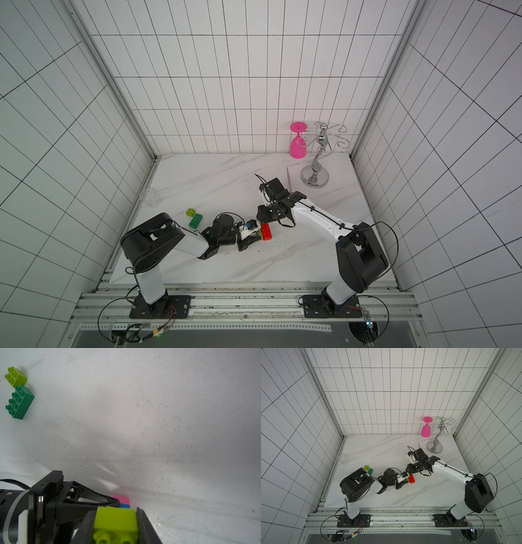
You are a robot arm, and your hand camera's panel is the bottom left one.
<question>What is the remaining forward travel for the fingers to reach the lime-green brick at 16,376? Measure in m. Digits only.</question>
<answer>0.231</answer>
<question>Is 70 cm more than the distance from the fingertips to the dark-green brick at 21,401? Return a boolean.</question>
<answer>True</answer>
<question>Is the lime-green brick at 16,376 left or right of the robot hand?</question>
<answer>left</answer>
